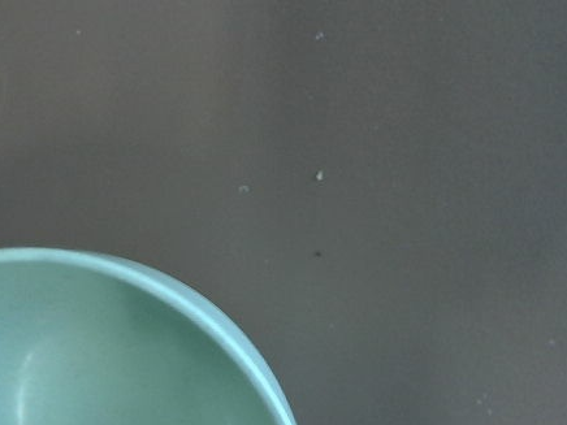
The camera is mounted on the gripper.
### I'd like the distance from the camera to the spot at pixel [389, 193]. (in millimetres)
187 millimetres

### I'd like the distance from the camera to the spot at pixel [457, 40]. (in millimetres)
180 millimetres

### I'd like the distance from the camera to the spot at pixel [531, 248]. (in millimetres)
185 millimetres

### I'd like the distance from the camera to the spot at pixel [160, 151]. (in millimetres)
194 millimetres

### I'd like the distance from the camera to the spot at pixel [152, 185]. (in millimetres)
196 millimetres

